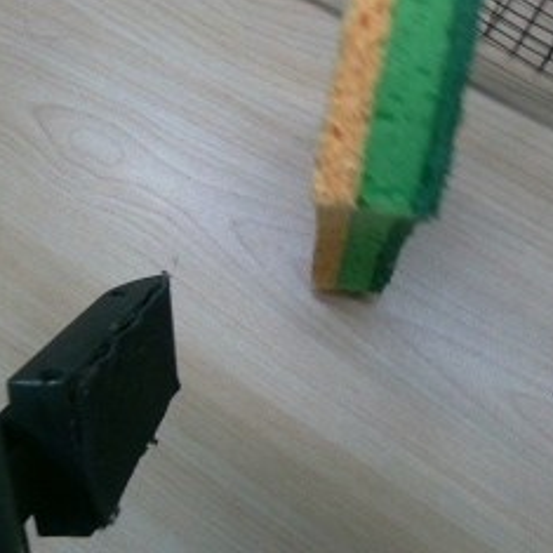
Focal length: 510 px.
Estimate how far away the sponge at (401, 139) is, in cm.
10.4
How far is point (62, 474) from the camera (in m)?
0.065
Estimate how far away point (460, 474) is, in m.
0.174
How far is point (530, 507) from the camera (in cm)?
17.1
